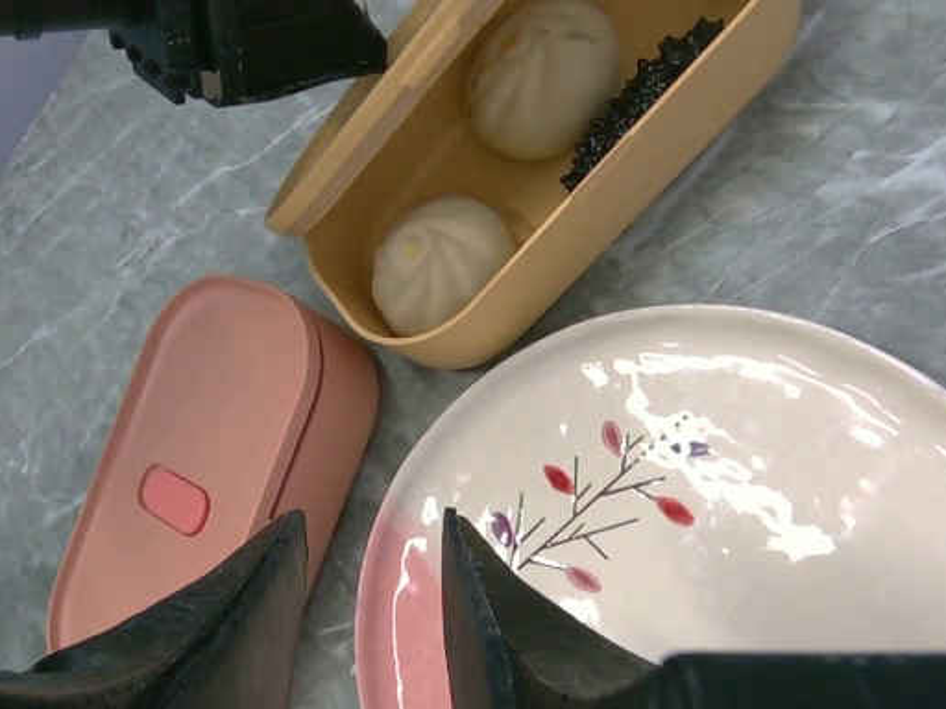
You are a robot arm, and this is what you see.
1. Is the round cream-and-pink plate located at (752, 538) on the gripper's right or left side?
Right.
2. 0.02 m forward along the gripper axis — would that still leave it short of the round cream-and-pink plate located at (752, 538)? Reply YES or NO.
YES.
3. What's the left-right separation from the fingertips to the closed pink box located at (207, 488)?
0.069 m to the left.
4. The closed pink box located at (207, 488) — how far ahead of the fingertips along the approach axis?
0.086 m.
